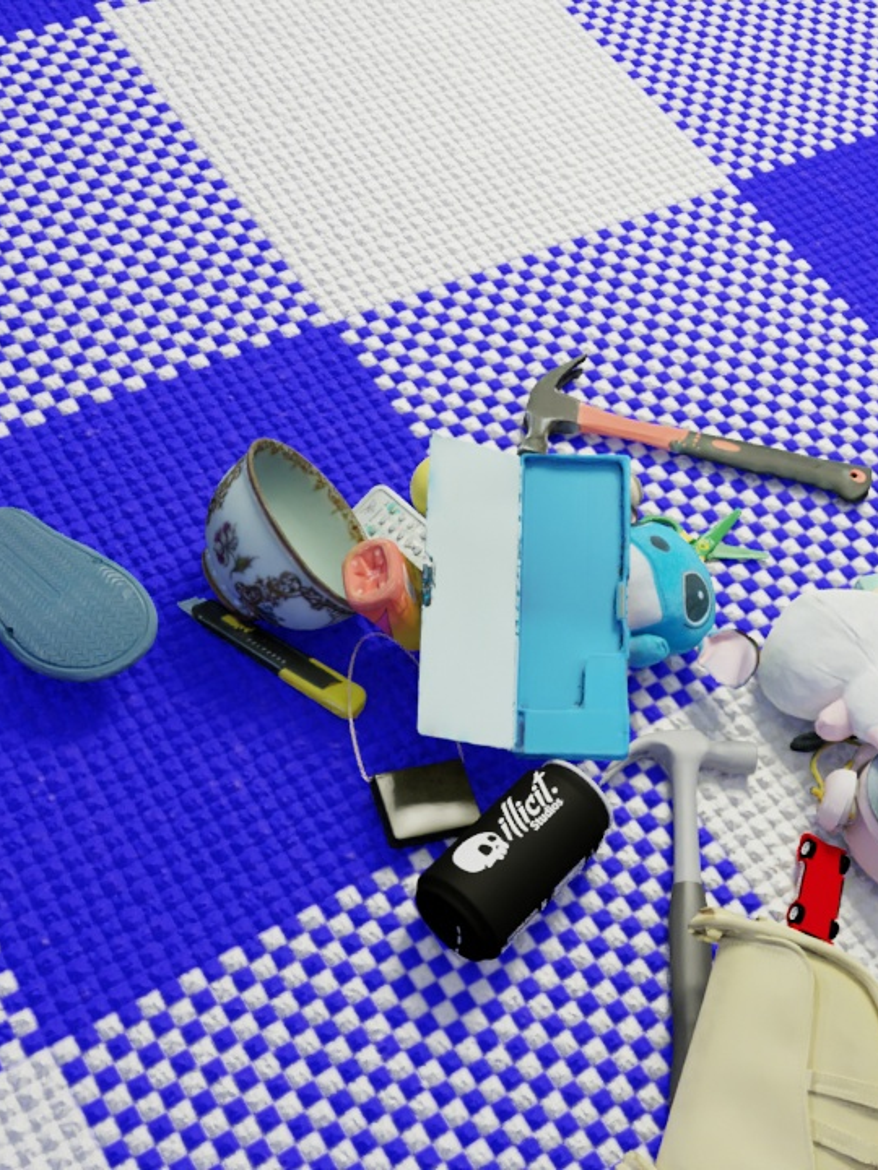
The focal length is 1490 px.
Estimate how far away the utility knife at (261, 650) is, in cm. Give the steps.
Opposite edges: (181, 601), (363, 710)
True span across the line of sight ≈ 16.9 cm
Span in the image = √((363 - 181)² + (710 - 601)²) = 212 px
Depth = focal length · true span / span in the image = 1490 · 16.9 / 212 = 118.8 cm
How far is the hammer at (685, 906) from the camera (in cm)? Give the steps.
Opposite edges: (750, 744), (670, 1096)
True span across the line of sight ≈ 27.1 cm
Span in the image = √((750 - 670)² + (1096 - 744)²) = 361 px
Depth = focal length · true span / span in the image = 1490 · 27.1 / 361 = 111.9 cm
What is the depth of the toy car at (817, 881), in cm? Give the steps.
Opposite edges: (825, 840), (808, 935)
True span across the line of sight ≈ 7.4 cm
Span in the image = √((825 - 808)² + (935 - 840)²) = 97 px
Depth = focal length · true span / span in the image = 1490 · 7.4 / 97 = 113.7 cm
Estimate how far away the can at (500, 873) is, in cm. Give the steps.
Opposite edges: (592, 781), (436, 938)
True span across the line of sight ≈ 16.2 cm
Span in the image = √((592 - 436)² + (938 - 781)²) = 221 px
Depth = focal length · true span / span in the image = 1490 · 16.2 / 221 = 109.2 cm
